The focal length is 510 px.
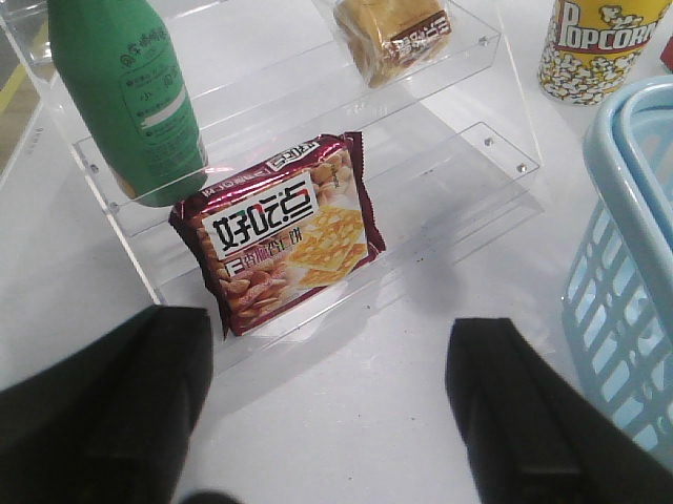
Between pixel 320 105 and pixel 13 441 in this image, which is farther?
pixel 320 105

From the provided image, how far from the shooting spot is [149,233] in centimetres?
48.6

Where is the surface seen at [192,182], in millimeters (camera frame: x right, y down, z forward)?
(-100, -32, 359)

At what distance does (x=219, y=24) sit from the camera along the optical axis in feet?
2.354

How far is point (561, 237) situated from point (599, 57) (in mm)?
204

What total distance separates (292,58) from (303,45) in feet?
0.112

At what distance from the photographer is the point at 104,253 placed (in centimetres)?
47.3

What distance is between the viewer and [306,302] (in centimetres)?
44.0

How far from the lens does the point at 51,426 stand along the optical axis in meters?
0.070

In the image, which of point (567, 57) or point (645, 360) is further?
point (567, 57)

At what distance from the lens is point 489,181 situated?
518mm

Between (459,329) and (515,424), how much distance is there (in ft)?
0.091

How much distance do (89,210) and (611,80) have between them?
0.554 m

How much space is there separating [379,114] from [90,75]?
0.352 m

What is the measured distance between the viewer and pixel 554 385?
0.087 m

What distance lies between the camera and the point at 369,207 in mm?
416

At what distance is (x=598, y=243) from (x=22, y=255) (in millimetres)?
478

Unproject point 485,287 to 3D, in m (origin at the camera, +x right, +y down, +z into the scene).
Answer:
(0.126, 0.050, 0.442)

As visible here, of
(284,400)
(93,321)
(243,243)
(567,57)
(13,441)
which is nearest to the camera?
(13,441)

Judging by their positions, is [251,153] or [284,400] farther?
[251,153]

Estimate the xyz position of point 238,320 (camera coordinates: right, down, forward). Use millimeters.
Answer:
(-77, 71, 399)

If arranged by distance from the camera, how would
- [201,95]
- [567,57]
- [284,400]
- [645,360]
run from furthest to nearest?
[201,95] → [567,57] → [284,400] → [645,360]

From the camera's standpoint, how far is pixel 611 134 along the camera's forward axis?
283 mm
